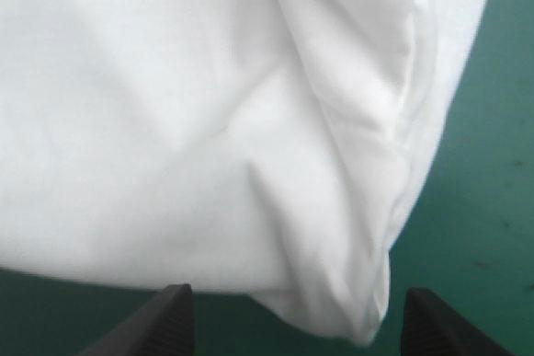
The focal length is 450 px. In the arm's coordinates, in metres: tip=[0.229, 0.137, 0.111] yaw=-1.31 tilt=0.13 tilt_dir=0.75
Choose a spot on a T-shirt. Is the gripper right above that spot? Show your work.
T-shirt: pixel (358, 313)
Going straight down, the gripper lands at: (301, 284)
Gap right in the image ≈ 0.019 m
Gap up in the image ≈ -0.008 m
Image right, in the arm's axes = (cos(yaw), sin(yaw)) = (cos(-1.31), sin(-1.31)) = (0.258, -0.966)
Image up, in the arm's axes = (-sin(yaw), cos(yaw)) = (0.966, 0.258)
Move = gap right · image right + gap up · image up = 0.019 · (0.258, -0.966) + (-0.008) · (0.966, 0.258) = (-0.003, -0.020) m
Target = tip + move = (0.229, 0.137) + (-0.003, -0.020) = (0.226, 0.117) m
Distance to move = √((-0.003)² + (-0.020)²) = 0.02022 m
Lined up (within 0.02 m)? 0.02022 ≥ 0.02, so no
